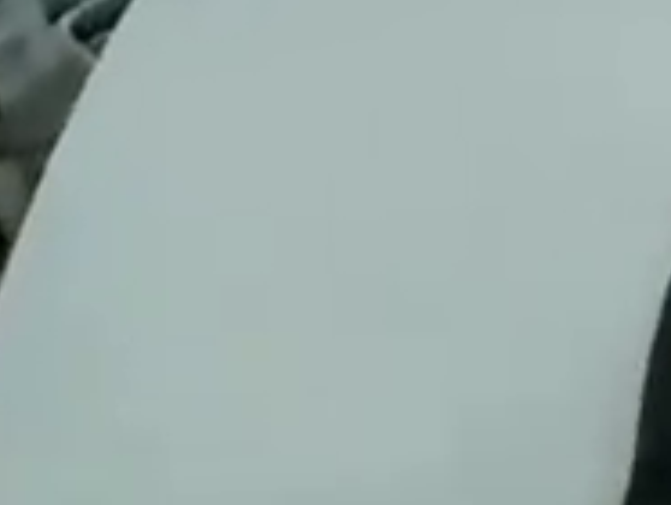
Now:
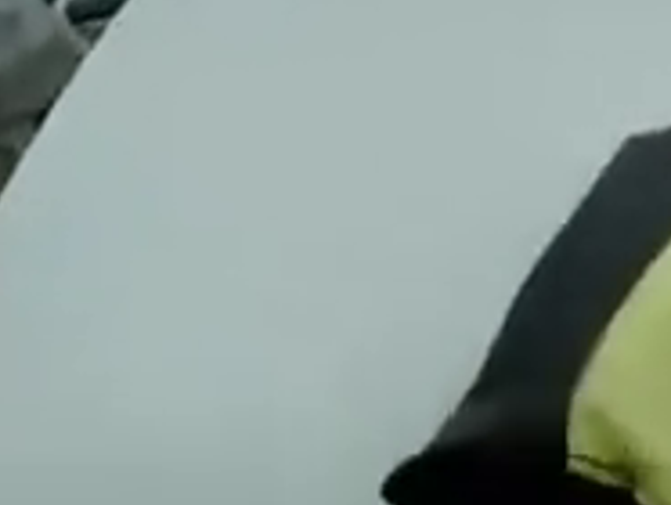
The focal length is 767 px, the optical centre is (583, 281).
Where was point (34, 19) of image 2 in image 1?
[40, 43]
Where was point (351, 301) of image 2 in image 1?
[429, 344]
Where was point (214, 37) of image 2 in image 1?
[223, 40]
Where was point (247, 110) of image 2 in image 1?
[270, 118]
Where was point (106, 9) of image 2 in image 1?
[108, 21]
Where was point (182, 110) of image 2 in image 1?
[198, 128]
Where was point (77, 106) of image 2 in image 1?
[86, 139]
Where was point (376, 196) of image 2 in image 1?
[436, 205]
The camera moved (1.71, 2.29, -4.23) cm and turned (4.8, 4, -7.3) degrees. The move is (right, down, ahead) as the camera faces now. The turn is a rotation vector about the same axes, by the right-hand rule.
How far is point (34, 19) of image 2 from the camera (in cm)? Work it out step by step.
In image 1: (40, 43)
Lens distortion: too large to triangulate
Depth by eye ≈ 160.0 cm
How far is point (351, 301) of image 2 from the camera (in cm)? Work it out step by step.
In image 1: (429, 344)
Lens distortion: too large to triangulate
Depth by eye ≈ 25.8 cm
